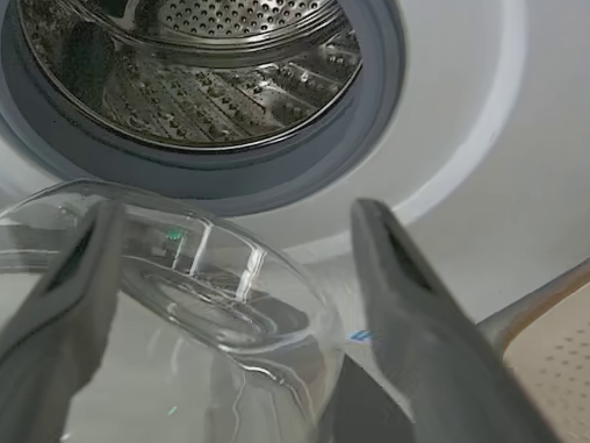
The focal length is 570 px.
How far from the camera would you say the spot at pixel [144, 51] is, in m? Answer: 0.829 m, roughly.
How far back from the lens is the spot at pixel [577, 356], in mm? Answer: Its depth is about 563 mm.
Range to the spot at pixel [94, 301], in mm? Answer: Approximately 88 mm.
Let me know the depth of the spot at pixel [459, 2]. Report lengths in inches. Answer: Roughly 15.4 in.
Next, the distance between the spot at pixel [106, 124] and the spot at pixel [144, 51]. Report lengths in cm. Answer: Best guess: 28.8 cm.
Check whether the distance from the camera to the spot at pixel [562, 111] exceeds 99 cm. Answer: No.
